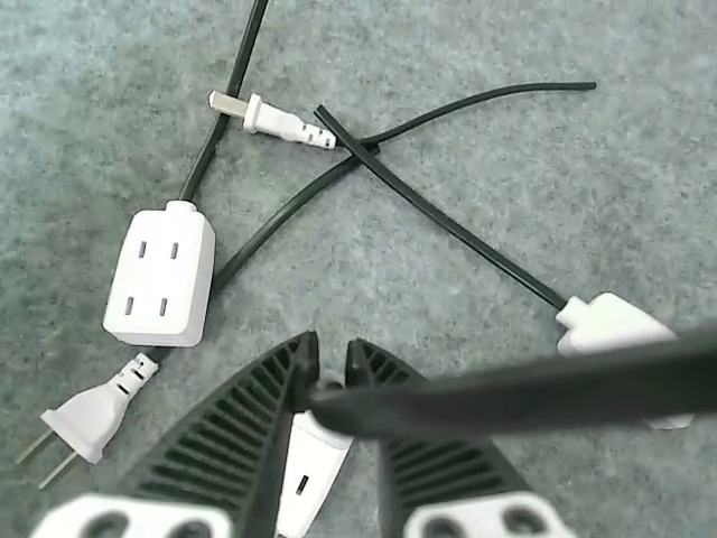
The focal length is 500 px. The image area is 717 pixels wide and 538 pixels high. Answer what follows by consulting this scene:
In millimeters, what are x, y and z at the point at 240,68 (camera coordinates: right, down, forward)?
(-58, -90, 228)

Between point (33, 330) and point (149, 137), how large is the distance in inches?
3.61

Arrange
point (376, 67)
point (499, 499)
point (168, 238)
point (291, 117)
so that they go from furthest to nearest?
point (376, 67), point (291, 117), point (168, 238), point (499, 499)

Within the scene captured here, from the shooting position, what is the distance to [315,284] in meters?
0.209

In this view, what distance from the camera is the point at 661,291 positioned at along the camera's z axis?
8.55 inches

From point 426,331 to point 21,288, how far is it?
0.162 metres

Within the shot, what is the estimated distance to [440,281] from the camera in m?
0.212

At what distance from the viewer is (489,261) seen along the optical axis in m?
0.216

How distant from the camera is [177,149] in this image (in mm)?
221

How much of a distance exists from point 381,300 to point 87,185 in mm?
133

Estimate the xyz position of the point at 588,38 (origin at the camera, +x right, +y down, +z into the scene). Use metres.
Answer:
(0.108, -0.114, 0.250)

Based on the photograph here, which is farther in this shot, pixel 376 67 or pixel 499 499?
pixel 376 67

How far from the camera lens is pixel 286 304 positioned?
0.205 m

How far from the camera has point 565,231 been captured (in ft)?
0.728

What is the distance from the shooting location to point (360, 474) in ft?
0.624

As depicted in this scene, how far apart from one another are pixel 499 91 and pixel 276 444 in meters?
0.200

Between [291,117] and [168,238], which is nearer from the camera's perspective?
[168,238]

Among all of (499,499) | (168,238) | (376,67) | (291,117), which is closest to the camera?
(499,499)

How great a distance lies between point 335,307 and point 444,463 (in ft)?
0.401

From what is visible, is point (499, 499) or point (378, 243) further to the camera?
point (378, 243)

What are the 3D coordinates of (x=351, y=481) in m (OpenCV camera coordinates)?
(-0.007, 0.079, 0.189)

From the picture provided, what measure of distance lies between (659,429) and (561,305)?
61 mm

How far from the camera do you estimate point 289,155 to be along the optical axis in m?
0.223
